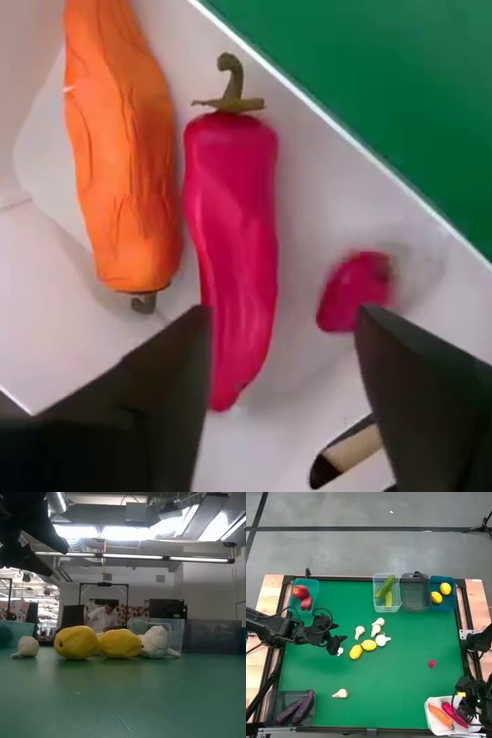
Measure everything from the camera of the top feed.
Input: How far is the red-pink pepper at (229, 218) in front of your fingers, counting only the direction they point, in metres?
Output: Roughly 0.068 m
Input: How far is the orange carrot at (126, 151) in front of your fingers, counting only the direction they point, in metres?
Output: Roughly 0.073 m
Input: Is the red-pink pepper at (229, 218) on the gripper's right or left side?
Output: Left
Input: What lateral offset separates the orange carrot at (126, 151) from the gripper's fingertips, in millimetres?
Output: Left 56 mm
